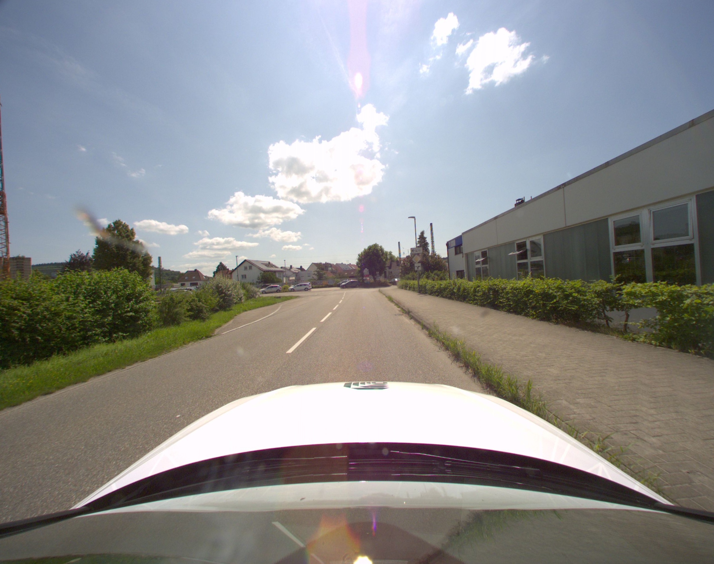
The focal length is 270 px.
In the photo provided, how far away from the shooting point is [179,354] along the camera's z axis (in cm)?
698

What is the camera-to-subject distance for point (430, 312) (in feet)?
34.4

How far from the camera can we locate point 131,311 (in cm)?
978

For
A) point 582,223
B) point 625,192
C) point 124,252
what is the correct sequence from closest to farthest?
1. point 625,192
2. point 582,223
3. point 124,252

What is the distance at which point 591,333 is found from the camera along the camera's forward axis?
530 cm

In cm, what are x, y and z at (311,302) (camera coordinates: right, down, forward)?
(-424, 187, 2266)

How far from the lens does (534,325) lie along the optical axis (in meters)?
6.44

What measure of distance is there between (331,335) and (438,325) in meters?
3.09

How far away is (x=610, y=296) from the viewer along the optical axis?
5.90m

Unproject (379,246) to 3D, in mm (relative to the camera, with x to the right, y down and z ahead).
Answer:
(3840, -7177, 57497)

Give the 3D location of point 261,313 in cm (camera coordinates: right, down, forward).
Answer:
(-628, 204, 1674)

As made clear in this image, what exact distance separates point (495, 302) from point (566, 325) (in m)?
3.42

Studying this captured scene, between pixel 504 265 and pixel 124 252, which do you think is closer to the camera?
pixel 504 265

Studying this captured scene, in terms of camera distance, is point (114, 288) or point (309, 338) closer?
point (309, 338)

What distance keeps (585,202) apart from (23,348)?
1617 cm

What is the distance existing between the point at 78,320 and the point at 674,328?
13444 mm

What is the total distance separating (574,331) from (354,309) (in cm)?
1004

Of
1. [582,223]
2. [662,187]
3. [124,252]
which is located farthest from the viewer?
[124,252]

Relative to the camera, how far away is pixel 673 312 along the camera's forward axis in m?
4.13

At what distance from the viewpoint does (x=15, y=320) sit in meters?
6.16

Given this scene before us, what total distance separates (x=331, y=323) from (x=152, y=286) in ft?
25.7

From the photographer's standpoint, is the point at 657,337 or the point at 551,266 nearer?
the point at 657,337

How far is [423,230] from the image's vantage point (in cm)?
4227
